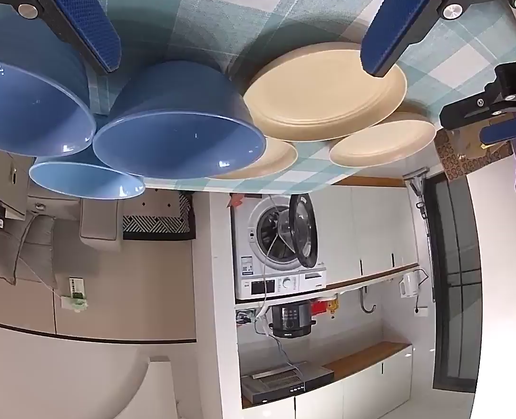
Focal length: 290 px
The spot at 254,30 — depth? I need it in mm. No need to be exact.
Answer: Around 218 mm
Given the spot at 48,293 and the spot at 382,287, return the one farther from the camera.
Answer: The spot at 382,287
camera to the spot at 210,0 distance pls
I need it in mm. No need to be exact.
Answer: Around 180 mm
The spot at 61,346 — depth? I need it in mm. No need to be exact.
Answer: Around 1575 mm
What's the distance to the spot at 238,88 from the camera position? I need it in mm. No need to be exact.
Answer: Around 304 mm
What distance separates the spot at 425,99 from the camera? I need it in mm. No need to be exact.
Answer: Around 351 mm
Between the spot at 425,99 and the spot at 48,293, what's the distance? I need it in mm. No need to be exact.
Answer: Around 2261 mm
